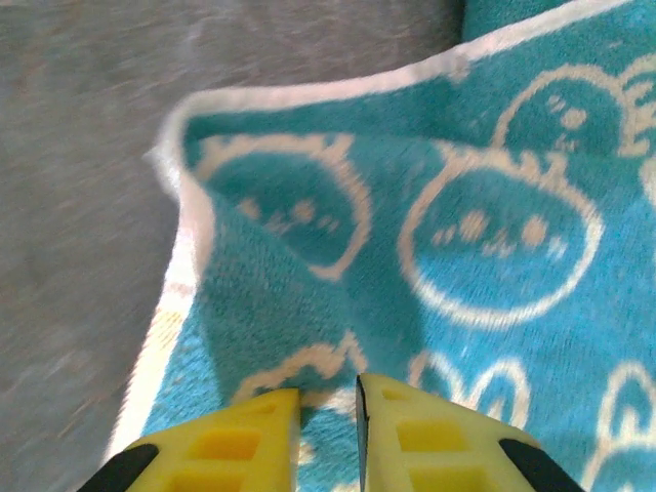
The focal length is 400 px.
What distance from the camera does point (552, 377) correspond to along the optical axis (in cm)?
11.4

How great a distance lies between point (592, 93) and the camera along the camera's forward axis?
0.414 feet

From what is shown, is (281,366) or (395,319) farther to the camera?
(395,319)

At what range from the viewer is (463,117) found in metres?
0.127

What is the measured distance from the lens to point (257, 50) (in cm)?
12.5

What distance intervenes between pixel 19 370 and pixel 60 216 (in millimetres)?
45

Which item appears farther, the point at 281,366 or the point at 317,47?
the point at 317,47

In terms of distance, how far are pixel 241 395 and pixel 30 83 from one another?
101 mm

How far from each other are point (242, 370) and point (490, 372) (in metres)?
0.071

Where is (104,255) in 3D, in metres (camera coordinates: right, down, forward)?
(-0.064, 0.003, 0.116)

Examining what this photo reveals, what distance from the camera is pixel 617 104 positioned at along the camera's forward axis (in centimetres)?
12.8

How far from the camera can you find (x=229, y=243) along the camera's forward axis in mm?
85

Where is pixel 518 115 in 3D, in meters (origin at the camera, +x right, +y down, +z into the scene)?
(0.062, -0.042, 0.127)

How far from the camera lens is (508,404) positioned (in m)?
0.115

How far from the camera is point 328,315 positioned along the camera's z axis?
0.305ft

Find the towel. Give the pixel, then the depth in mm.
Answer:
(492, 204), 105 mm
